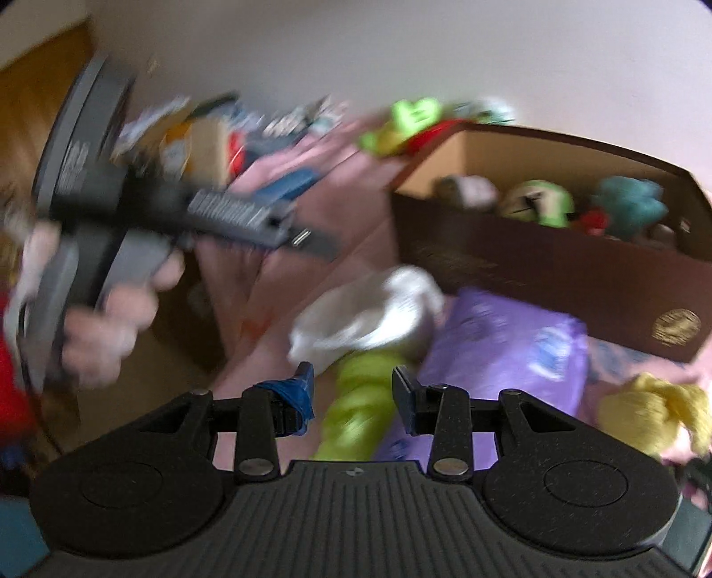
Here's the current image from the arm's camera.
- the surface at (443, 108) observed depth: 0.629 meters
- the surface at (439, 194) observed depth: 0.355 meters
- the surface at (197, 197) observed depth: 0.126 meters
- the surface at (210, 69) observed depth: 0.909 meters
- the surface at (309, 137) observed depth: 0.772 meters
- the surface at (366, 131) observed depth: 0.715 meters
